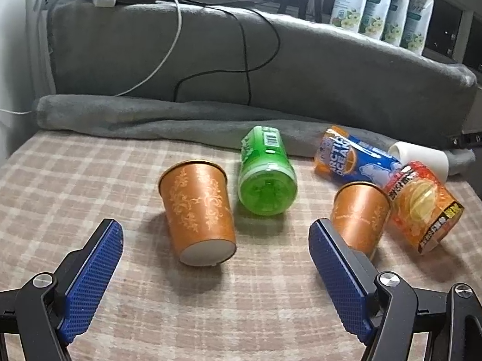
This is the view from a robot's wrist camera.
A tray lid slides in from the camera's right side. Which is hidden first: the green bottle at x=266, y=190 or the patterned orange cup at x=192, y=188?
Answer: the green bottle
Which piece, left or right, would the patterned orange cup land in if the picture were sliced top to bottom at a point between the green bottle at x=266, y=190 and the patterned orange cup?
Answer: left
